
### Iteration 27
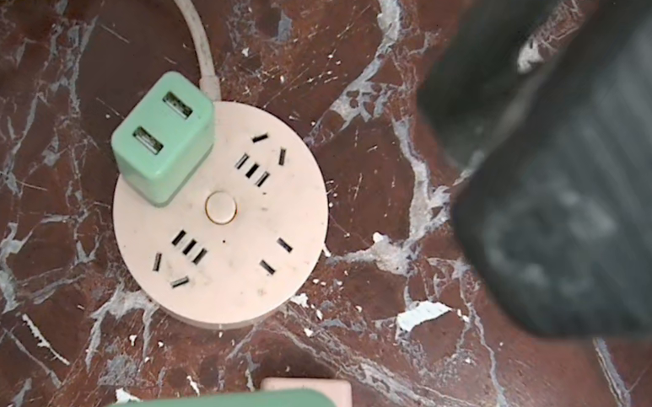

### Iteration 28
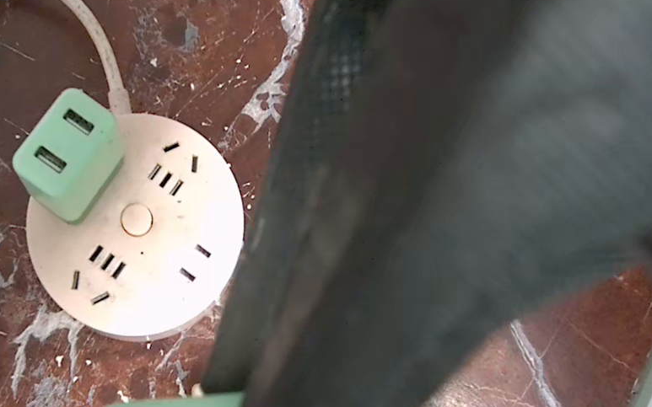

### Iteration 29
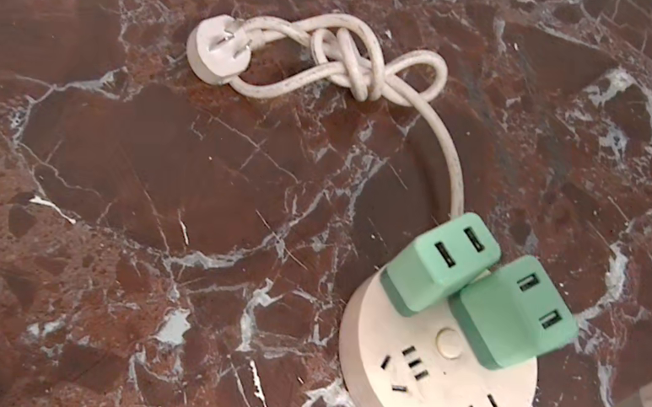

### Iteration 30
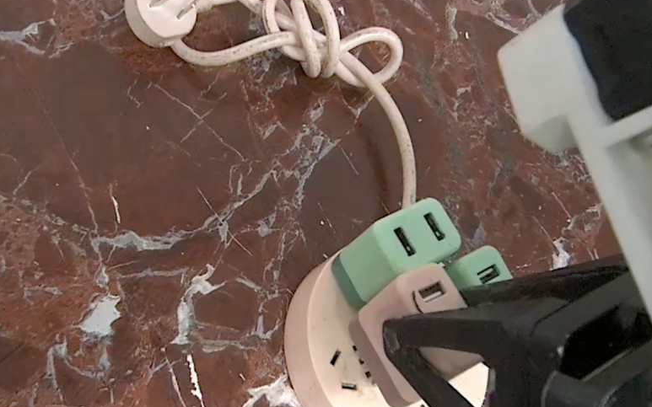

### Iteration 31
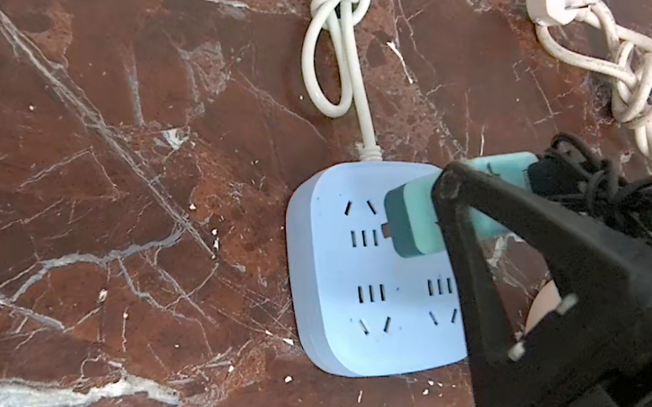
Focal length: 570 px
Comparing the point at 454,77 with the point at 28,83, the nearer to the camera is the point at 28,83.
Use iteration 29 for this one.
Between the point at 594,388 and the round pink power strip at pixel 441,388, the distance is 11.9 centimetres.
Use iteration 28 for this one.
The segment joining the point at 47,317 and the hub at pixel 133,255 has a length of 5.8 centimetres.
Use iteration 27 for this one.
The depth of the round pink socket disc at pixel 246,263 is 25.6 centimetres.
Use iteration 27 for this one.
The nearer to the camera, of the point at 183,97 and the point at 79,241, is the point at 183,97.
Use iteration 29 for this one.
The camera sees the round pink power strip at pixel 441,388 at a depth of 29.4 centimetres.
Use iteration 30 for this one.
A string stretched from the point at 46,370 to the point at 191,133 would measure 13.9 centimetres.
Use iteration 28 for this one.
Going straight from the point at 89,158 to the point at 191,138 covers 6.6 centimetres.
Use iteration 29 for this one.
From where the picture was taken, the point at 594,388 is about 35.9 centimetres away.
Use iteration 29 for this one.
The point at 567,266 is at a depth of 39.0 centimetres.
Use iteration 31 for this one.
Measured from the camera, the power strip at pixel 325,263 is 26.5 centimetres away.
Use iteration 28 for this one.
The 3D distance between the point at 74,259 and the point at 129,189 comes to 4.0 centimetres.
